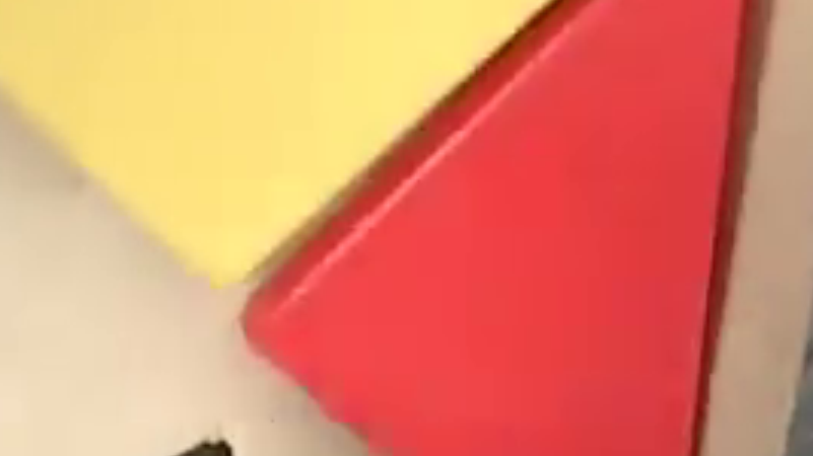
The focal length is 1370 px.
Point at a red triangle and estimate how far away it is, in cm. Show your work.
Pixel: (497, 314)
Opposite edges: (329, 219), (710, 261)
Size in pixels = √((710 − 329)² + (261 − 219)²) = 383 px
Actual size ≈ 4.0 cm
Distance from the camera = focal length × actual size ÷ size in pixels = 1370 × 4.0 ÷ 383 = 14.3 cm
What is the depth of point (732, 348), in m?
0.15
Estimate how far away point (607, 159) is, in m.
0.14
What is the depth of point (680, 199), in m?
0.14
